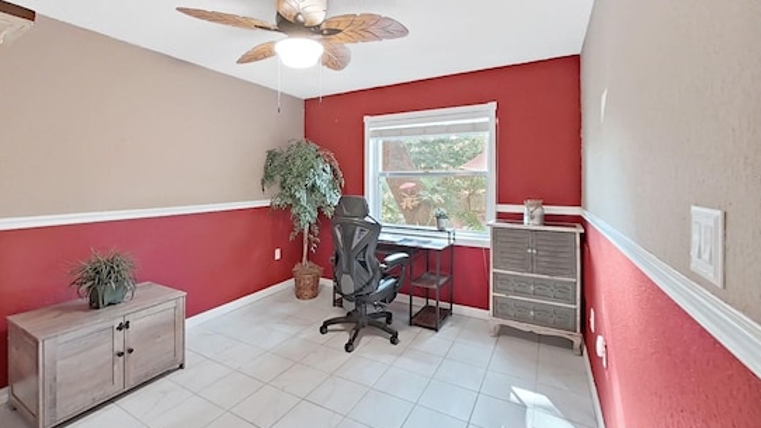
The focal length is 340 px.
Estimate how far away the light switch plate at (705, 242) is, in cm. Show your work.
Endpoints: (707, 207), (706, 280)
Physical span ≈ 13.0 cm
Apparent span = √((707 - 706)² + (280 - 207)²) = 73 px
Distance from the camera = focal length · physical span / apparent span = 340 · 13.0 / 73 = 60.5 cm
